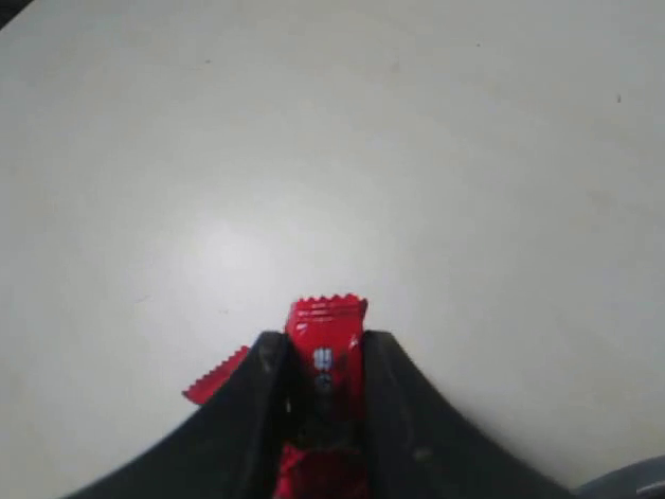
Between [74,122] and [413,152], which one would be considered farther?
[74,122]

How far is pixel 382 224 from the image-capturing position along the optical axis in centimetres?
26.7

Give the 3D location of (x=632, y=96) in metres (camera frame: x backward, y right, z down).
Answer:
(-0.249, 0.143, -0.073)

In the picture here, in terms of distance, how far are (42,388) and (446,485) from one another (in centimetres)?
29.8

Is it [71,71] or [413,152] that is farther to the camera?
[71,71]

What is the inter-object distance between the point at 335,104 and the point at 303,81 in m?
0.03

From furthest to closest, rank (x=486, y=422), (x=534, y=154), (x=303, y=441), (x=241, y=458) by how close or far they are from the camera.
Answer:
(x=534, y=154) → (x=486, y=422) → (x=303, y=441) → (x=241, y=458)

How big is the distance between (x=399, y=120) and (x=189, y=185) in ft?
0.45

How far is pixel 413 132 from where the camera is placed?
284mm

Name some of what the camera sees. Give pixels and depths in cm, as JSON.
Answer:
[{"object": "red candy", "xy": [326, 352], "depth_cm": 10.8}]

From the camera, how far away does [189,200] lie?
1.051 feet

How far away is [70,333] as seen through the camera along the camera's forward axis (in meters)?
0.31

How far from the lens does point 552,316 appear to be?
0.22m

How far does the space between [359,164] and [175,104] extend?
0.512 feet

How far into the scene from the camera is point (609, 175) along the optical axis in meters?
0.24

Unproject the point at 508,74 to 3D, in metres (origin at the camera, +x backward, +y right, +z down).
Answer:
(-0.279, 0.094, -0.094)

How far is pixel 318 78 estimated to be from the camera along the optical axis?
32.6 centimetres

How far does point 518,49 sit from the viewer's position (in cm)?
28.3
